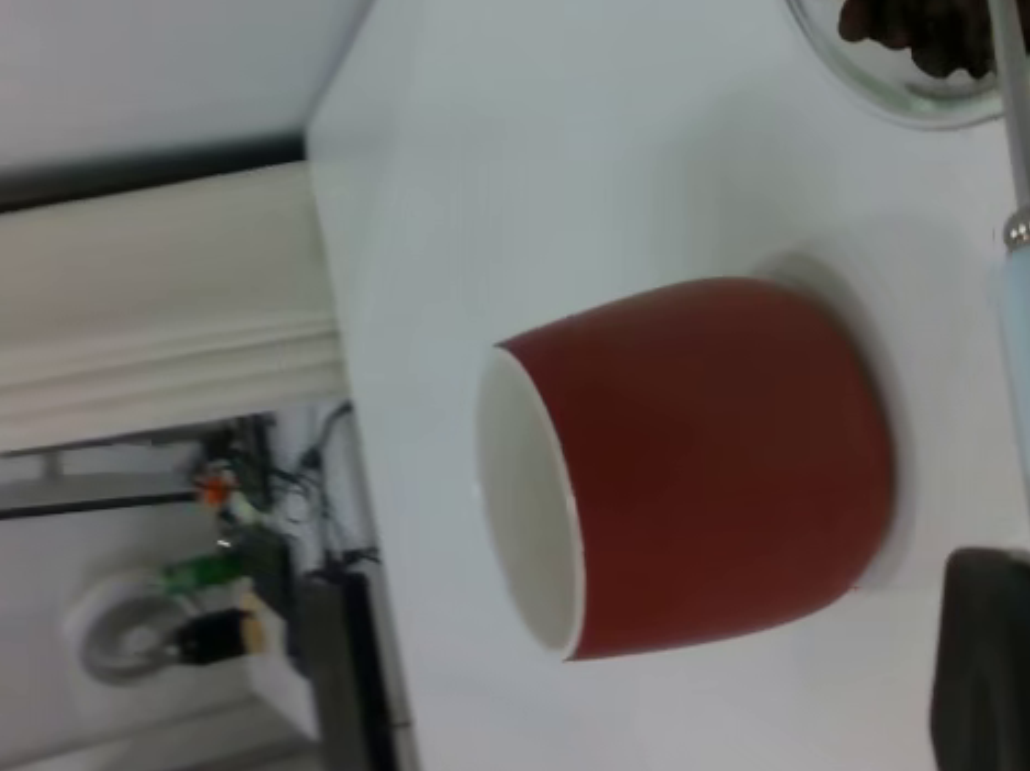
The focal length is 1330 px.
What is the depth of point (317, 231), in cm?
94.1
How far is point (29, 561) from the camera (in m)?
2.737
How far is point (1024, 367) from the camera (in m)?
0.128
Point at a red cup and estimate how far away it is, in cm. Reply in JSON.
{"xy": [688, 466], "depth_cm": 30.9}
